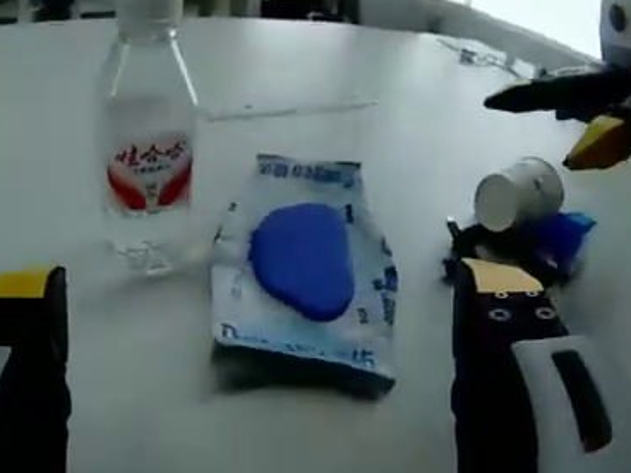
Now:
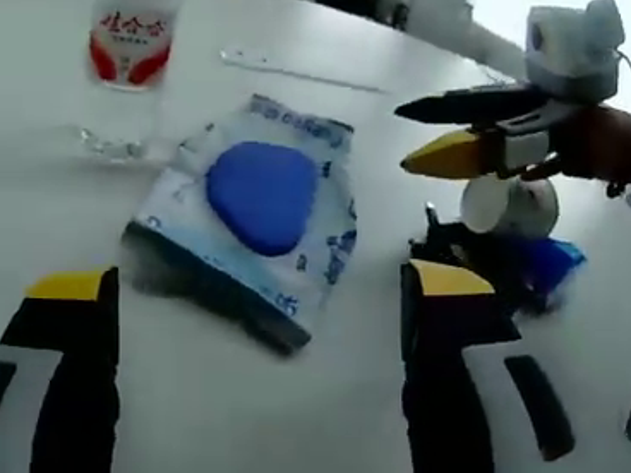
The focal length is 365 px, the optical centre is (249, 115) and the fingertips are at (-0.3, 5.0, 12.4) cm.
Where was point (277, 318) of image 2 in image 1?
[363, 377]
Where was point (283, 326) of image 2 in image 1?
[370, 381]
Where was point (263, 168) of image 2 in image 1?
[295, 234]
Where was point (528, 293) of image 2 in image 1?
[554, 271]
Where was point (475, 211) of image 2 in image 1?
[489, 211]
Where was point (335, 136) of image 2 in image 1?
[345, 176]
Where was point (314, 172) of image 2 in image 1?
[340, 220]
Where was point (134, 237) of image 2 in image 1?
[221, 357]
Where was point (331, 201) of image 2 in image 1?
[364, 244]
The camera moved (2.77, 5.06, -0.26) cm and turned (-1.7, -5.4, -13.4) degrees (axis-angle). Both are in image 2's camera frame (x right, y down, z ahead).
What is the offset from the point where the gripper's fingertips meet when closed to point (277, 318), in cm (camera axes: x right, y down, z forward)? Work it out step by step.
Match in image 1: (363, 377)
Lens distortion: too large to triangulate
Depth ≈ 15.1 cm
Right of the camera ≈ 1.3 cm
Down from the camera ≈ 9.5 cm
Offset = (right, down, depth) − fingertips = (1.3, 9.5, 15.1) − (-0.3, 5.0, 12.4) = (1.6, 4.5, 2.7) cm
If I closed now, would that point be between the fingertips? no
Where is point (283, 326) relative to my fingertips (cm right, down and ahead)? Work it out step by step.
Match in image 1: (370, 381)
Lens distortion: too large to triangulate
Depth ≈ 15.1 cm
Right of the camera ≈ 1.6 cm
Down from the camera ≈ 10.0 cm
Offset = (right, down, depth) − fingertips = (1.6, 10.0, 15.1) − (-0.3, 5.0, 12.4) = (1.9, 5.0, 2.7) cm
If I closed now, would that point be between the fingertips? no
